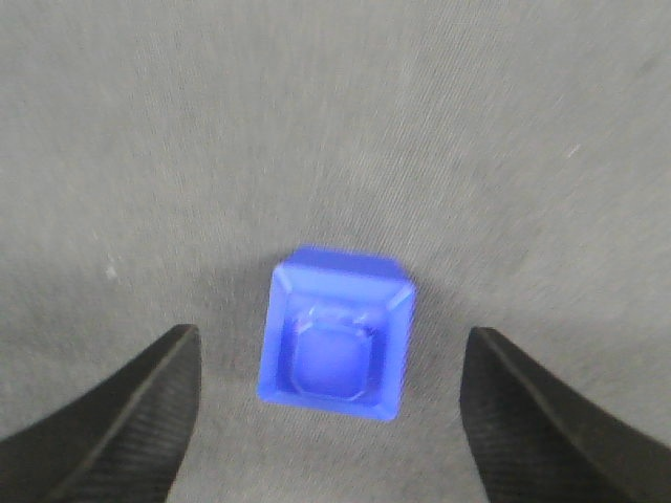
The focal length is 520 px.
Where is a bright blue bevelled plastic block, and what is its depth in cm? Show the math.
Location: (339, 320)
Edge pixels: (267, 321), (407, 341)
Apparent size = √((407 − 267)² + (341 − 321)²) = 141 px
Real size ≈ 4.5 cm
Distance from the camera = focal length × real size ÷ apparent size = 520 × 4.5 ÷ 141 = 16.6 cm
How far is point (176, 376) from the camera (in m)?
0.102
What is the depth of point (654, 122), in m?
0.227
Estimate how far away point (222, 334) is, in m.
0.244
